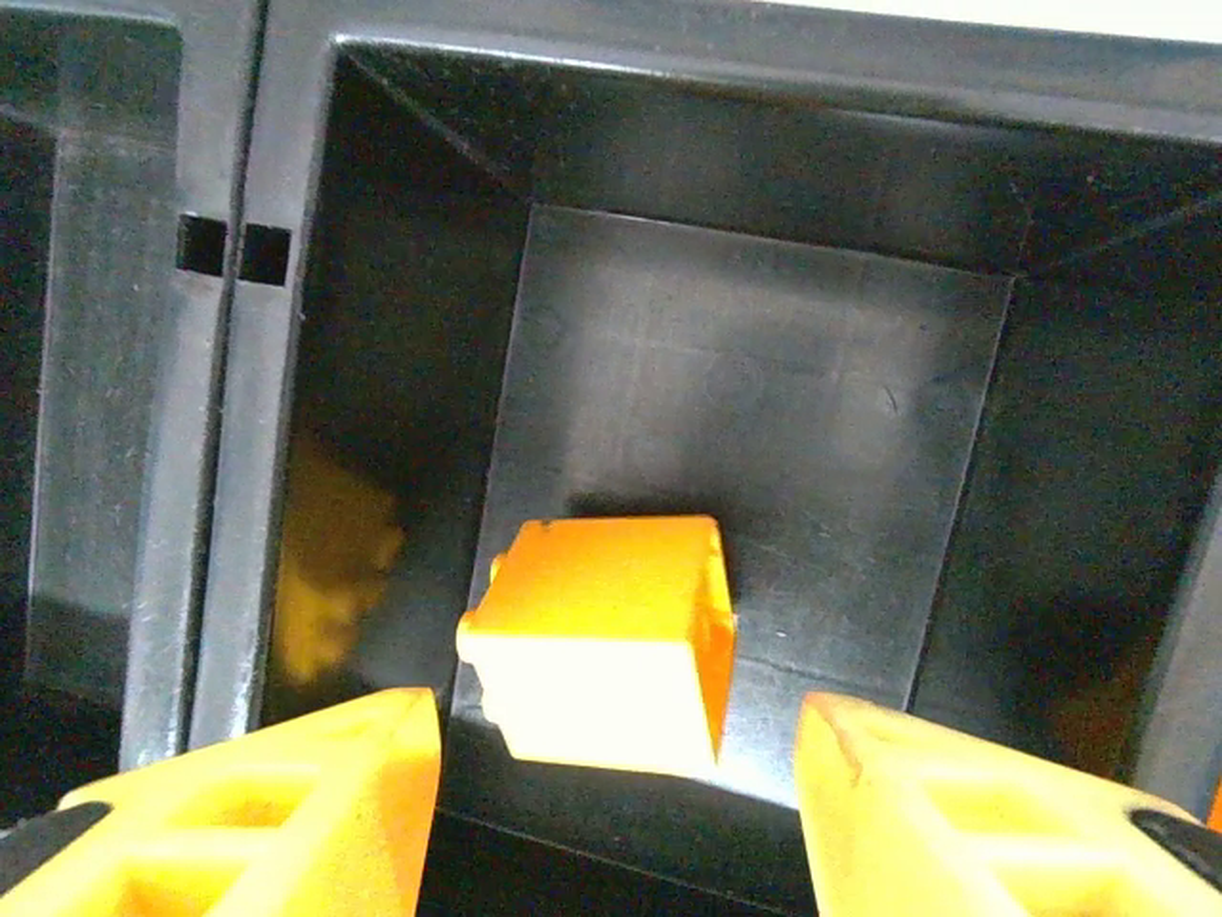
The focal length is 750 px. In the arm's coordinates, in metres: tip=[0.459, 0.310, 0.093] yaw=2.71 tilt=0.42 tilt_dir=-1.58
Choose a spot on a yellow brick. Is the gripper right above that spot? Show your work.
Yellow brick: at (602, 640)
Spot straight below the gripper: (643, 665)
Error right in the image ≈ -0.007 m
Error up in the image ≈ 0.003 m
Image right, in the arm's axes = (cos(yaw), sin(yaw)) = (cos(2.71), sin(2.71)) = (-0.908, 0.418)
Image up, in the arm's axes = (-sin(yaw), cos(yaw)) = (-0.418, -0.908)
Move = error right · image right + error up · image up = -0.007 · (-0.908, 0.418) + 0.003 · (-0.418, -0.908) = (0.005, -0.006) m
New position = tip + move = (0.459, 0.310) + (0.005, -0.006) = (0.464, 0.304) m
Distance to move = √(0.005² + (-0.006)²) = 0.008 m
Lined up (within 0.02 m)? 0.008 < 0.02, so yes
